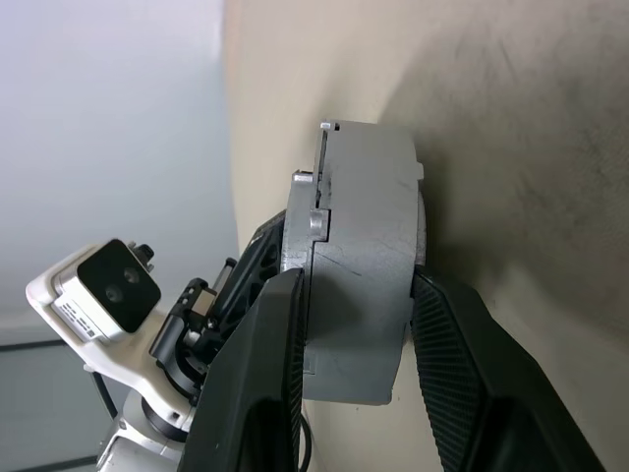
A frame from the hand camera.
Prompt: Which one is closer to the lens, point [577, 130] or point [439, 162], in this image?
Response: Point [577, 130], I think.

Prompt: What's the distance from my viewpoint to the motor housing at [360, 261]? Use m.
Response: I'd estimate 0.091 m.

Prompt: How far away does point [575, 179] sit from the point where this was shot? Use m.
Response: Somewhere near 0.078 m.

Prompt: Report the depth value at point [277, 330]. Use m.
Response: The depth is 0.071 m.

